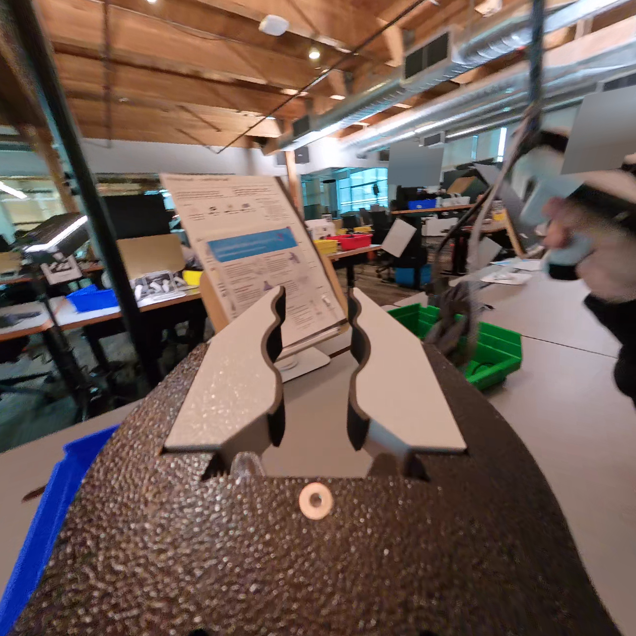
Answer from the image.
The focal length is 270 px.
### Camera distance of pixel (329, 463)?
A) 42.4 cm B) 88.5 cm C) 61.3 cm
A) 42.4 cm

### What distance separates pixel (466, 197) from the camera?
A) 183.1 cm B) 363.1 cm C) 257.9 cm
B) 363.1 cm

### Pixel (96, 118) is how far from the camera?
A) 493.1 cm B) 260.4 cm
A) 493.1 cm

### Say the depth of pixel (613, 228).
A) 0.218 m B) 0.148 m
A) 0.218 m

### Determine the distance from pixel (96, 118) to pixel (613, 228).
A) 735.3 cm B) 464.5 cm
A) 735.3 cm

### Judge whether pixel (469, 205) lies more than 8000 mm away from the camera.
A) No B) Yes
A) No

